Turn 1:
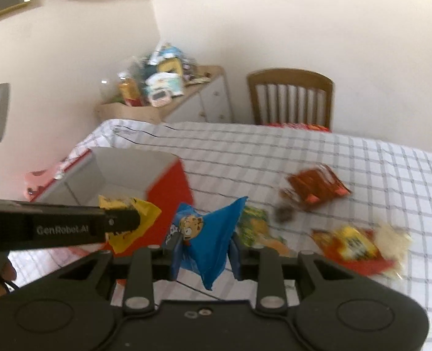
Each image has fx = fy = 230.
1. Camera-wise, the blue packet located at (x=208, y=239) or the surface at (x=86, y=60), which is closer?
the blue packet located at (x=208, y=239)
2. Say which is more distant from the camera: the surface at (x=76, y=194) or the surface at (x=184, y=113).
the surface at (x=184, y=113)
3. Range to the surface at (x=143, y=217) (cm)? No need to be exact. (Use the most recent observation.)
20 cm
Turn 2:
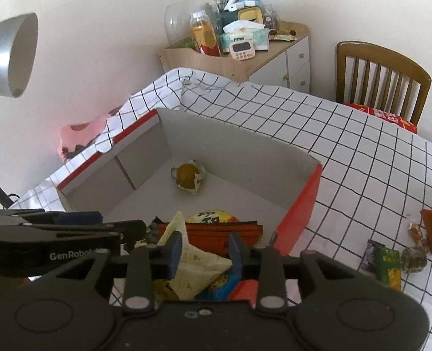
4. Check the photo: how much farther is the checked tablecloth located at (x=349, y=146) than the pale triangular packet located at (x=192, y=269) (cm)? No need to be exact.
16 cm
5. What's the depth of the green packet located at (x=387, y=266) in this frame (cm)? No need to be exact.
20 cm
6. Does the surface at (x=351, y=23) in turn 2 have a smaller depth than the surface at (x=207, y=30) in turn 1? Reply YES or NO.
YES
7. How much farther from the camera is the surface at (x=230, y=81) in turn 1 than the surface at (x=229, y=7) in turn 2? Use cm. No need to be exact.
46 cm
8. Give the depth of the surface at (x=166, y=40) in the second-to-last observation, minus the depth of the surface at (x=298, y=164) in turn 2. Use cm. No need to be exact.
92 cm
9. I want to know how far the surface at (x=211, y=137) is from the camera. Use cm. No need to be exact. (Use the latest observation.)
32 cm
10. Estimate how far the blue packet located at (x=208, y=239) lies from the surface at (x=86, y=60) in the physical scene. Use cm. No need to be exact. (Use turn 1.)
99 cm
